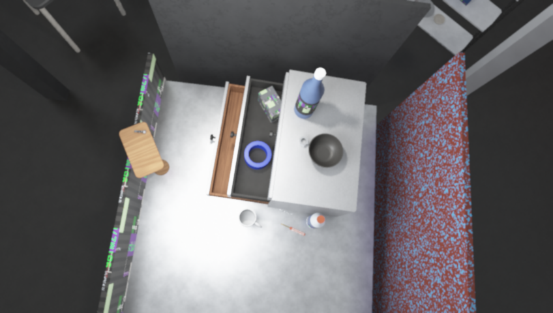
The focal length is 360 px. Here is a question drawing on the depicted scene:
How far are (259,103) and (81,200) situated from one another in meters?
1.27

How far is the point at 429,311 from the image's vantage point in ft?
3.97

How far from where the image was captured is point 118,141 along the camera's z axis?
2.15m

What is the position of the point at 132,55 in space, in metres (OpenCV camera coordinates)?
(-0.928, -0.651, 2.288)

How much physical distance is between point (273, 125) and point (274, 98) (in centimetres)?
11.9

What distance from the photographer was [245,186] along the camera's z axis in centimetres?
142.6

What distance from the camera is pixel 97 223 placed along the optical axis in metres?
2.03

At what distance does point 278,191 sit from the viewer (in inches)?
49.71

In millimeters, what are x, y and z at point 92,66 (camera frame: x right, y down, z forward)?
(-1158, -565, 2246)

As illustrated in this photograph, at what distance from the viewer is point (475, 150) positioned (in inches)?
92.48

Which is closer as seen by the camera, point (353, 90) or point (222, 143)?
point (353, 90)

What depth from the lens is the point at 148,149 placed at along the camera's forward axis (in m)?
1.21

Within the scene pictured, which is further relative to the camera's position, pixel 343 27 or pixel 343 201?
pixel 343 27

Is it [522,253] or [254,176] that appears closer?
[254,176]

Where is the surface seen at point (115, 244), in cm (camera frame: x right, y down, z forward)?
(-55.0, 30.2, 121.9)

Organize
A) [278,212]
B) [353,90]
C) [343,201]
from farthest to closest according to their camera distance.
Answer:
[278,212] > [353,90] > [343,201]

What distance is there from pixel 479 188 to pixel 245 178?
167.1 cm

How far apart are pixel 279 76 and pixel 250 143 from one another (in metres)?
0.57

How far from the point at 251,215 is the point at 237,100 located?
514 mm

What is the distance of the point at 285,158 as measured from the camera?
129.4cm

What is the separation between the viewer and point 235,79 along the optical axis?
6.314ft

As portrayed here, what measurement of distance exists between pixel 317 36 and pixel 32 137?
1781 mm

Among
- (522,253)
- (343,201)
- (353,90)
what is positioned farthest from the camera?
(522,253)
